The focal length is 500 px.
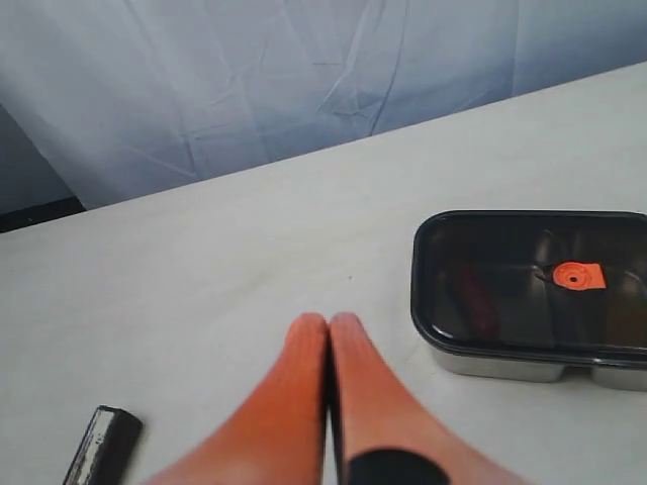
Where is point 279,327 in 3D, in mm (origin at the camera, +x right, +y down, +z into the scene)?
(-43, 110, 505)

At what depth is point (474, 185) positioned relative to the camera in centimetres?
60.3

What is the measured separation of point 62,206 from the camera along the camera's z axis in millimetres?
798

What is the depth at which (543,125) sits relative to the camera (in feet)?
2.171

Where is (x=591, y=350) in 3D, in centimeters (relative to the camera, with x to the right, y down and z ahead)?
(19.8, 9.5, 36.9)

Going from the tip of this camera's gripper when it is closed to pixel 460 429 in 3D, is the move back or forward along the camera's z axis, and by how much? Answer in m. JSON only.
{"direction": "forward", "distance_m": 0.287}

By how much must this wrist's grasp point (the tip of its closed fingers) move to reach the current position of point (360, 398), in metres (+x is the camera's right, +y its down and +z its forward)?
(0.005, -0.003, -0.040)

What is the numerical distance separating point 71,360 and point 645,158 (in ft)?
2.226

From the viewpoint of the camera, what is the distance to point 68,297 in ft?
1.918

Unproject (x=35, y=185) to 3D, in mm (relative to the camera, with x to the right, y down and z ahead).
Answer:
(-439, -53, 773)

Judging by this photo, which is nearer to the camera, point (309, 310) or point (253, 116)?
point (309, 310)

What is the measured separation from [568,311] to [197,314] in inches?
14.23

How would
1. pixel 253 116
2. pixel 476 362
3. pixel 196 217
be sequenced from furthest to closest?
pixel 253 116
pixel 196 217
pixel 476 362

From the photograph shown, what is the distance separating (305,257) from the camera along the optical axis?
1.859 ft

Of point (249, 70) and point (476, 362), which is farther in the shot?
point (249, 70)

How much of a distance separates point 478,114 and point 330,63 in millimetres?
220

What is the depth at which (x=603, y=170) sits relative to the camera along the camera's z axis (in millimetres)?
586

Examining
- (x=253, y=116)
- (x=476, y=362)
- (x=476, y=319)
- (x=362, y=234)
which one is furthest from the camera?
(x=253, y=116)

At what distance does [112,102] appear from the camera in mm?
682

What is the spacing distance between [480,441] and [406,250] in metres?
0.209

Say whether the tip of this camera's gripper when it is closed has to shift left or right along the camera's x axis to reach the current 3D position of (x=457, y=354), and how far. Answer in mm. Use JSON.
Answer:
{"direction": "right", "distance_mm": 102}

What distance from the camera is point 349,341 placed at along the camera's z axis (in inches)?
3.94

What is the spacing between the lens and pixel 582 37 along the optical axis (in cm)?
74.2

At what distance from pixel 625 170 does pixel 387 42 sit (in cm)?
33.8

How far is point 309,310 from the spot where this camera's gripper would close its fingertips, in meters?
0.399

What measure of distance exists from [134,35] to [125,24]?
1.6 cm

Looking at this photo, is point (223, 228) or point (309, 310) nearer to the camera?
point (309, 310)
